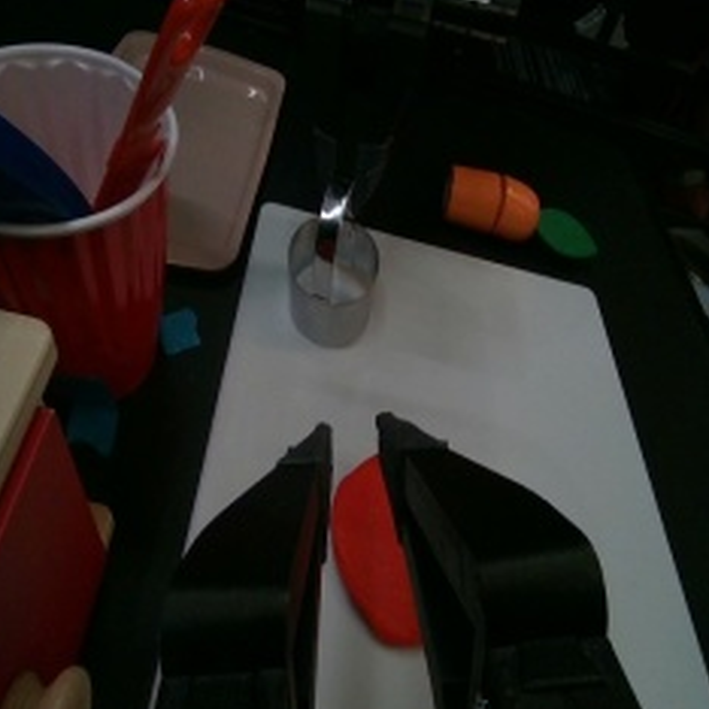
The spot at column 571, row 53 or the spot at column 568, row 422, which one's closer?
The spot at column 568, row 422
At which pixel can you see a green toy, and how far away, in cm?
column 571, row 234, 40 centimeters
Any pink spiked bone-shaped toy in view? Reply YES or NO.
NO
